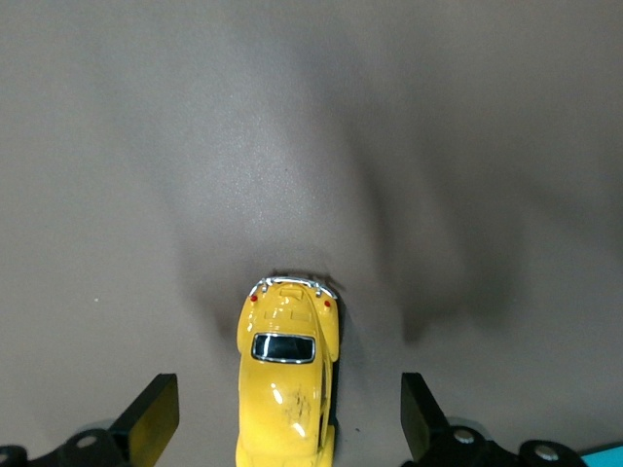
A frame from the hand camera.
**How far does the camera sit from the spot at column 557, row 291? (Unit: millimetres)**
Somewhere near 166 mm.

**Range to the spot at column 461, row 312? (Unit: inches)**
About 6.8 in from the camera.

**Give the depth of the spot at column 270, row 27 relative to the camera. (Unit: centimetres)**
Depth: 15.6 cm.

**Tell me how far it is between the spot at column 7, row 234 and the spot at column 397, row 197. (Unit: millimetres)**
Straight line: 191 mm.

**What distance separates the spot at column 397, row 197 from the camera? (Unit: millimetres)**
It's 165 mm away.

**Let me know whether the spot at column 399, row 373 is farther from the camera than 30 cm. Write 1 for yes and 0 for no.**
0

